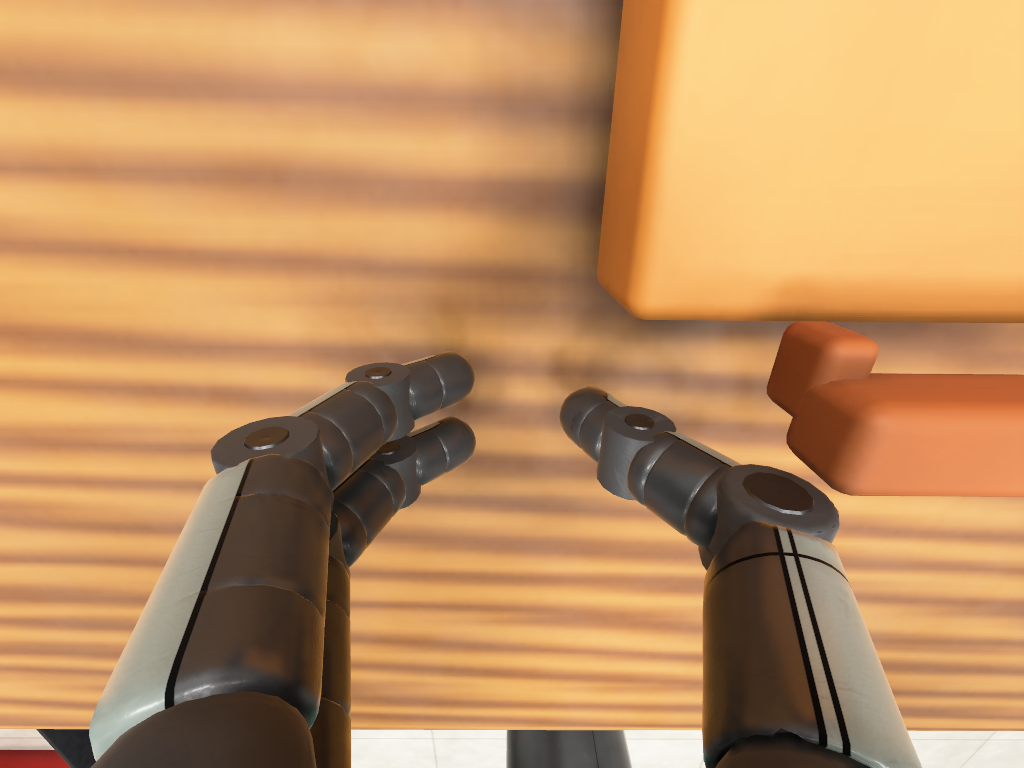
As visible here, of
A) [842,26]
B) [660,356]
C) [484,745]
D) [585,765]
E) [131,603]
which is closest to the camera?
[842,26]

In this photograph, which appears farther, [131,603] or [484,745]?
[484,745]

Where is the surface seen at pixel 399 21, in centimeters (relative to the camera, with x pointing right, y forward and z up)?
(-2.8, 10.0, 9.1)

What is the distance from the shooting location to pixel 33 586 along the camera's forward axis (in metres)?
0.185

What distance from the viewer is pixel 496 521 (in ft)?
0.556

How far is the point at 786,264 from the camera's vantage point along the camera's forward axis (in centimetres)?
7.9

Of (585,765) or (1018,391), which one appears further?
(585,765)

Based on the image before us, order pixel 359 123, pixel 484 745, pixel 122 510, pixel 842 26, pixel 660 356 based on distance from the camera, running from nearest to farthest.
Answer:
pixel 842 26 → pixel 359 123 → pixel 660 356 → pixel 122 510 → pixel 484 745

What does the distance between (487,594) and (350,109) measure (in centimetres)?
19.4

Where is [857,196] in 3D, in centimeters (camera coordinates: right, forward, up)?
(6.4, 7.4, 3.5)

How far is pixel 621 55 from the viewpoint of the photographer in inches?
3.59

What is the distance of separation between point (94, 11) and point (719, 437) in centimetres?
22.1

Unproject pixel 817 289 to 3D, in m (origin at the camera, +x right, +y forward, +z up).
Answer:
(0.062, 0.082, 0.019)

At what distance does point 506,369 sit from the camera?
0.459 ft

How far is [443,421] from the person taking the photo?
12.8 centimetres

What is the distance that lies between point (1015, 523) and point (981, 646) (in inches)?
3.47

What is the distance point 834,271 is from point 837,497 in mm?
129

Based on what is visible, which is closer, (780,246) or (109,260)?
(780,246)

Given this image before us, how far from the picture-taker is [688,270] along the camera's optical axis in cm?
8.0

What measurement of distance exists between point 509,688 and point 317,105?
27.3 cm

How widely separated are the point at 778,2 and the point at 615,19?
2.02 inches

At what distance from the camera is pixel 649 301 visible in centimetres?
8.3

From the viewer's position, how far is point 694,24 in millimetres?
64
